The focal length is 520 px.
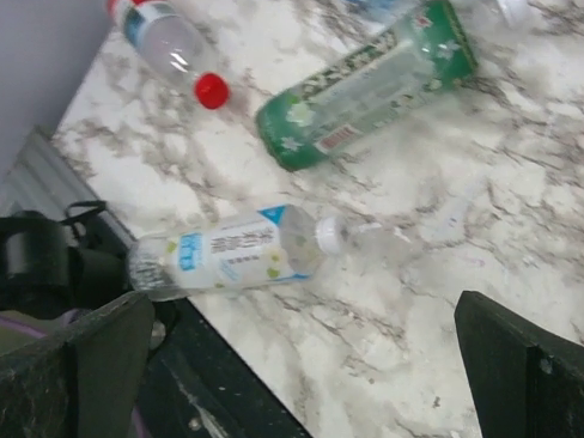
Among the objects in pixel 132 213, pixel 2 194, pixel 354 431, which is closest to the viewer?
pixel 354 431

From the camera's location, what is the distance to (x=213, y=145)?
0.54m

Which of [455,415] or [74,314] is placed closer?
[455,415]

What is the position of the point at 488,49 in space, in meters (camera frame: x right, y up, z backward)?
(0.153, 0.131, -0.396)

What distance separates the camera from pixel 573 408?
0.08 meters

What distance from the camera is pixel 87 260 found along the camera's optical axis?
509 mm

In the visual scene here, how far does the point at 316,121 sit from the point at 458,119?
11.1 cm

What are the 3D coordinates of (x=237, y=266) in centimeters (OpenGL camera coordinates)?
(-4.3, -3.8, -41.9)

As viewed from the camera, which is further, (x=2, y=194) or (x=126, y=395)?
(x=2, y=194)

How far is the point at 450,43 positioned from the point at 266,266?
20.9cm

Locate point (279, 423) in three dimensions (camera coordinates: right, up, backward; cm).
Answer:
(-1.0, -17.4, -43.8)

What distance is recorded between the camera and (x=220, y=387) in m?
0.48

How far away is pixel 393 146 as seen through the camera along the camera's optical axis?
426 mm

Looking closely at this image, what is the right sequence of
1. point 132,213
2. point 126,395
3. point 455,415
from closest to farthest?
1. point 126,395
2. point 455,415
3. point 132,213

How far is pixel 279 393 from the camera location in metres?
0.44

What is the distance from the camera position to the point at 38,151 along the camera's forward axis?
71.7 centimetres

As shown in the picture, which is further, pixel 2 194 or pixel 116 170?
pixel 2 194

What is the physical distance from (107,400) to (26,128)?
0.70m

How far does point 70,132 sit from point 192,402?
39.6 cm

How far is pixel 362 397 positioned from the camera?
0.40m

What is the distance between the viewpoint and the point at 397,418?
1.254ft

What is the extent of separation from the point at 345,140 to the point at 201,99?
0.18 m

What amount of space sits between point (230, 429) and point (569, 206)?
33.9 centimetres
